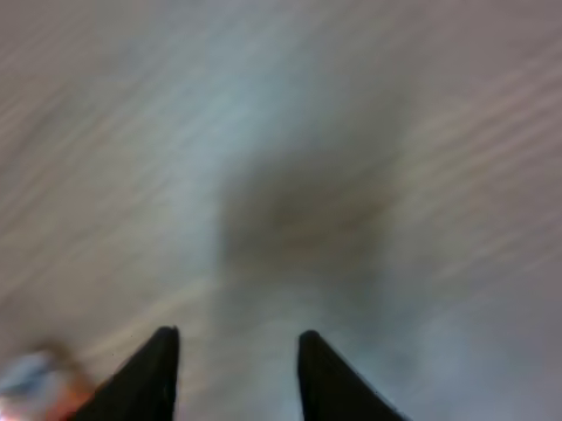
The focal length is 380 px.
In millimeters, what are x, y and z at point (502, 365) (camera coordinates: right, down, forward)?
(112, 79, 204)

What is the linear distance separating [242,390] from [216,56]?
0.174 m

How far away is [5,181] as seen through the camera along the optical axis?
0.186 m

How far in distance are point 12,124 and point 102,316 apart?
4.41 inches

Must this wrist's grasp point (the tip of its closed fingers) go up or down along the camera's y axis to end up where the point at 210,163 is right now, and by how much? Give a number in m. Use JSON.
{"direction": "up", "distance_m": 0.058}

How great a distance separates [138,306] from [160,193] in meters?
0.063

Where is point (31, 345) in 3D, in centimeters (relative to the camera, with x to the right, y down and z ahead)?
(-14.1, 7.7, 20.0)

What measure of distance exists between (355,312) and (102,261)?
0.135 metres

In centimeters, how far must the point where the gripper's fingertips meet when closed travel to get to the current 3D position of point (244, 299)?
10.4

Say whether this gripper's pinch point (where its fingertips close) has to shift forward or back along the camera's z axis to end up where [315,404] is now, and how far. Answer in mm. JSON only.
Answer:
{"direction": "back", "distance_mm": 17}

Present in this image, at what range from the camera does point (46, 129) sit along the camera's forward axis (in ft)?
0.600

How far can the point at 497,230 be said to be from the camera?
0.194 meters

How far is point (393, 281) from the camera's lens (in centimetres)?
19.7

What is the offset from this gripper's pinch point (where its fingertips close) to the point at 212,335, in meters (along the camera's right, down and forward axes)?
(-0.027, 0.032, 0.105)

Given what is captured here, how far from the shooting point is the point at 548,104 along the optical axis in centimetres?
18.6

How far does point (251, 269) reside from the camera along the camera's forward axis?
0.640ft

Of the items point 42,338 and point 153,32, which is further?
point 42,338

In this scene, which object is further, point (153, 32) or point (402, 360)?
point (402, 360)

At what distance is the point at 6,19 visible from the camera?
0.574 ft

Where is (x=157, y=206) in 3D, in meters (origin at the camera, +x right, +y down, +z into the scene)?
(-0.064, -0.002, 0.190)

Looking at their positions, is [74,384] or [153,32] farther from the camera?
[74,384]

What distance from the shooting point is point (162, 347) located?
0.077 m

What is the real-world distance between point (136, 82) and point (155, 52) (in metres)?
0.017

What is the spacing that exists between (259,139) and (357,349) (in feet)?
0.390

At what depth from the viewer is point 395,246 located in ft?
0.638
